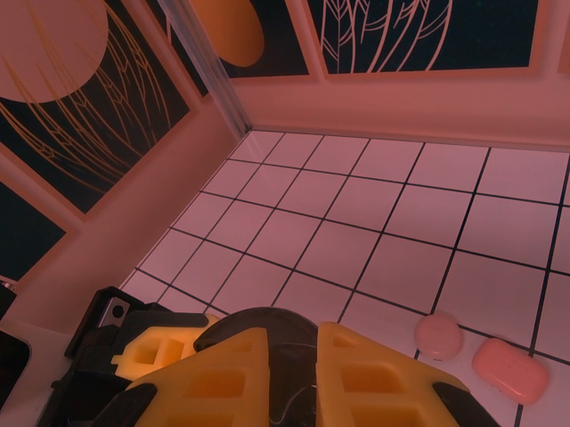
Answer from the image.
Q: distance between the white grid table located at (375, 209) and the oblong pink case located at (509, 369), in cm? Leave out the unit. 27.4
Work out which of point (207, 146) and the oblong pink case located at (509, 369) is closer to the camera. oblong pink case located at (509, 369)
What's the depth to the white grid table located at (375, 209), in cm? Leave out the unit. 54.4
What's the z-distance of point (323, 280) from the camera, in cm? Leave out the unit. 49.6
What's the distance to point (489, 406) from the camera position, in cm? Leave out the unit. 33.7
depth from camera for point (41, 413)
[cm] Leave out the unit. 13.6
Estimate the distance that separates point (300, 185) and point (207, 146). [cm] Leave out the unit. 29.6
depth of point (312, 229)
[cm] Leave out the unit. 56.5
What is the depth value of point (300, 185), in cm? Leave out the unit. 64.2
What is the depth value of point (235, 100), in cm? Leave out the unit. 82.7
